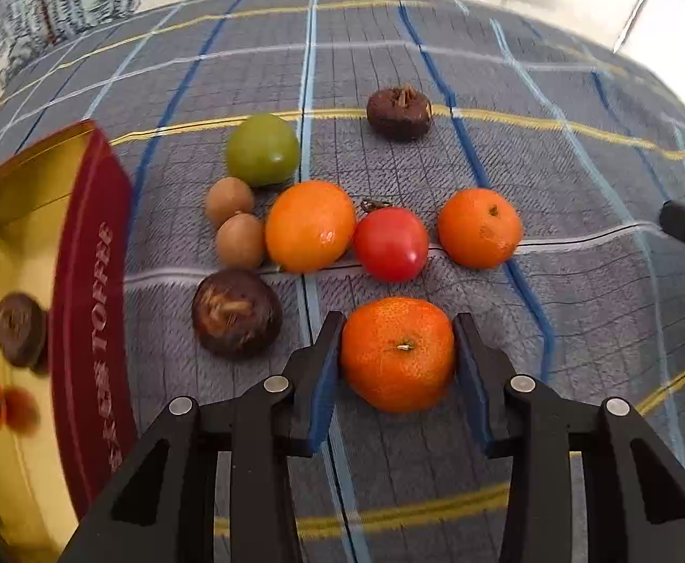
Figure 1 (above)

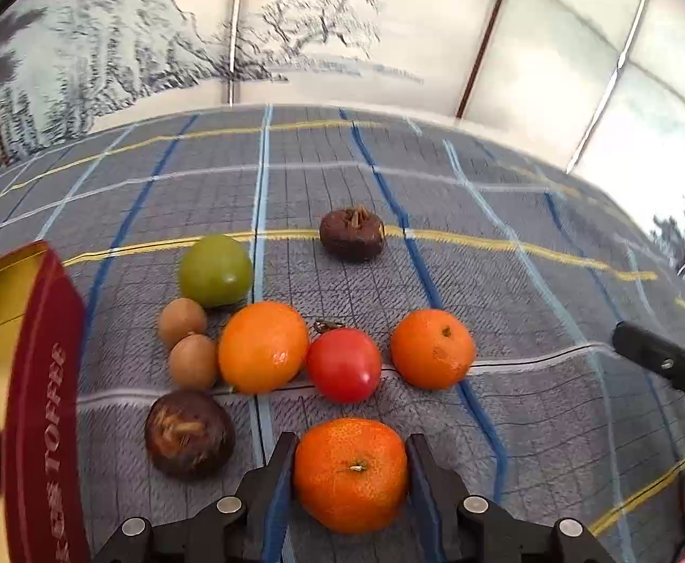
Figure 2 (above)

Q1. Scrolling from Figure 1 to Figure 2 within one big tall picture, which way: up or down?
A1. Up

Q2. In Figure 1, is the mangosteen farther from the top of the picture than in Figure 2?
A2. No

